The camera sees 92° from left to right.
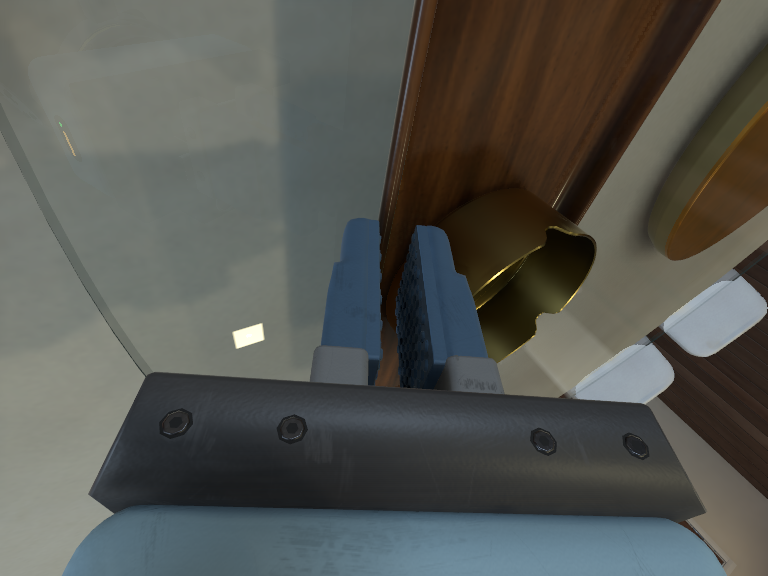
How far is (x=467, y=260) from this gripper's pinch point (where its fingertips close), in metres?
0.034

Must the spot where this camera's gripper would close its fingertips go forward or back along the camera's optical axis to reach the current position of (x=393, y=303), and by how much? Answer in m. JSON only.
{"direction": "forward", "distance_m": 0.041}

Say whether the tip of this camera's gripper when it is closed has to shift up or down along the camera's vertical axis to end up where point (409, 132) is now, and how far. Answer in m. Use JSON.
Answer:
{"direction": "up", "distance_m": 0.037}

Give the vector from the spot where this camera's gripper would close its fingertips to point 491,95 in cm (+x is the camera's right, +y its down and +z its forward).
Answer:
(3.5, -5.8, -0.3)

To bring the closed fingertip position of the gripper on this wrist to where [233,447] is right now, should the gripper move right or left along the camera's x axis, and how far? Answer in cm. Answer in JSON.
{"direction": "left", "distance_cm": 2.5}

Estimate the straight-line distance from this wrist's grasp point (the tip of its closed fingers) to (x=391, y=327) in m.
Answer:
0.080

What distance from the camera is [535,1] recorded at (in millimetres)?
112

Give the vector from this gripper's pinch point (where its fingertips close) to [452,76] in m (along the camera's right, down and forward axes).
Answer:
(0.020, -0.057, -0.016)

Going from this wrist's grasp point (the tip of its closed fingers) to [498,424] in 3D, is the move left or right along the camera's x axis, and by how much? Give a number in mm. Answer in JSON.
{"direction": "right", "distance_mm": 19}

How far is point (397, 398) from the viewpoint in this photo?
2.62 inches

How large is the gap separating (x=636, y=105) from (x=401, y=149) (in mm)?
125

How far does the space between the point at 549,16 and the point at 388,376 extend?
0.203m

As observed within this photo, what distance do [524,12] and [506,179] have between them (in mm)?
65

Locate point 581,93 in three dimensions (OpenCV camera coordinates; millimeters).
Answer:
(80, -79, 151)

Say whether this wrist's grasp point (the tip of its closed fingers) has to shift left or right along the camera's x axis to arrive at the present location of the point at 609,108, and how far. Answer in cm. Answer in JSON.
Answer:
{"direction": "right", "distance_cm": 9.9}

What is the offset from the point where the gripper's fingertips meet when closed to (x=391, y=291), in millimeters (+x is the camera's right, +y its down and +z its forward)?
(2, 10, 41)

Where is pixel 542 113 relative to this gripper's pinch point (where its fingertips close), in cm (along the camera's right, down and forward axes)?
(6.1, -6.1, 1.6)

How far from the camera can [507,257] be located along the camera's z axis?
0.457 feet

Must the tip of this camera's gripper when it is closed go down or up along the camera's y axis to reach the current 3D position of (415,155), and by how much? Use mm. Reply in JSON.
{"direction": "up", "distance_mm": 38}

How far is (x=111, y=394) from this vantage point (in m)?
0.229
